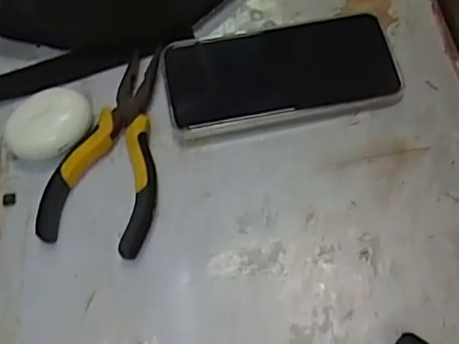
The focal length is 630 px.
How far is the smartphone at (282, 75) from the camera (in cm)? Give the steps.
Edges: (167, 96), (392, 53)
True size parallel to the image plane ≈ 16.4 cm
Apparent size = √((392 - 167)² + (96 - 53)²) = 229 px
Distance = focal length · true size / apparent size = 630 · 16.4 / 229 = 45.1 cm
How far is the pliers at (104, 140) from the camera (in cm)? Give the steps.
Edges: (160, 47), (119, 253)
True size parallel to the image plane ≈ 14.1 cm
Apparent size = √((160 - 119)² + (253 - 47)²) = 210 px
Distance = focal length · true size / apparent size = 630 · 14.1 / 210 = 42.3 cm
